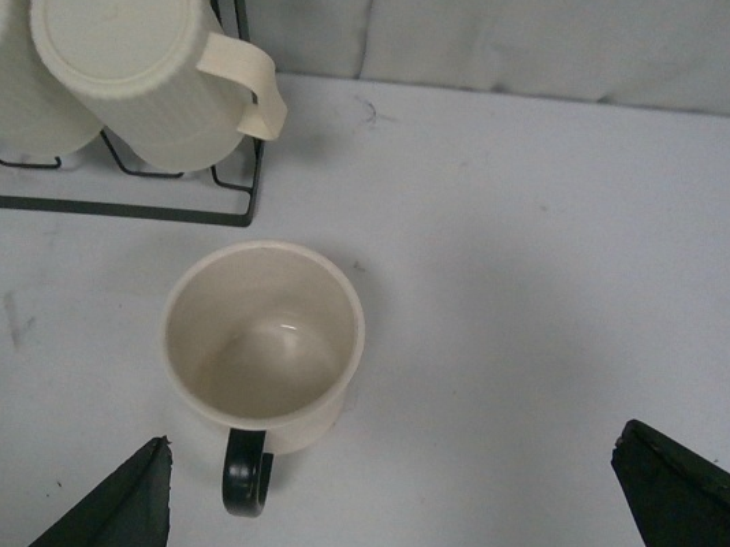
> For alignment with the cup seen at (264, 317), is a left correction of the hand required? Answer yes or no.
Yes.
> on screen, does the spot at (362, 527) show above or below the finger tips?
Below.
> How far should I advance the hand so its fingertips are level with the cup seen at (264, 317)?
Roughly 22.1 cm.
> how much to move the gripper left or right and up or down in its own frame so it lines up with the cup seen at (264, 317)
Left: 4.8 cm and down: 10.2 cm.
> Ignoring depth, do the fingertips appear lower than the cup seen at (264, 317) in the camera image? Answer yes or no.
Yes.
